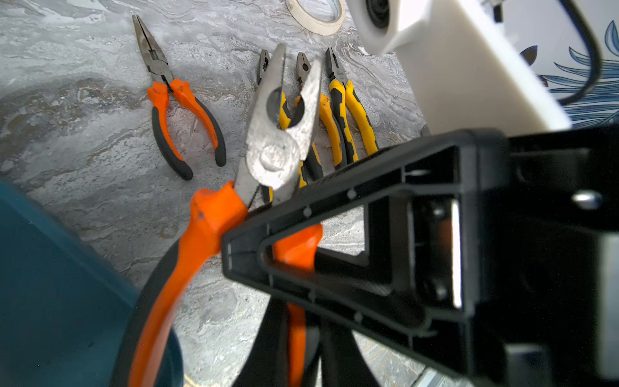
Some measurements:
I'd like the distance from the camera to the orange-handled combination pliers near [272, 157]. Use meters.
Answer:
0.086
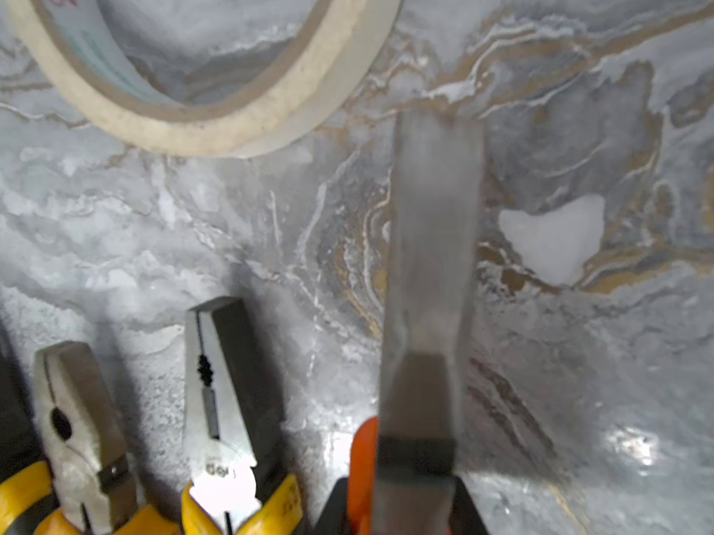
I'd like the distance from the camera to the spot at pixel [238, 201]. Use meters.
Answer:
0.106
